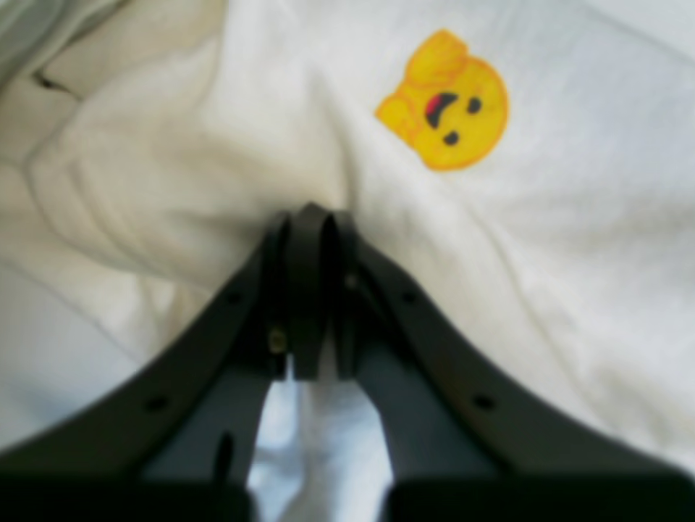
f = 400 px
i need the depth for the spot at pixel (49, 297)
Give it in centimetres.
Estimated at 14.9cm.
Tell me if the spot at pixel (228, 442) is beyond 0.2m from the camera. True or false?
False
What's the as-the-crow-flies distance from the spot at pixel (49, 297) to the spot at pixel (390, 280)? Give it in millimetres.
I get 141mm.
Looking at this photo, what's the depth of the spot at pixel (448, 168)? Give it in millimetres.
129mm or so.
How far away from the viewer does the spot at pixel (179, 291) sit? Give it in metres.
Roughly 0.143m.
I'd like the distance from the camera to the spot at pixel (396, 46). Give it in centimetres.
Maybe 12.7cm.
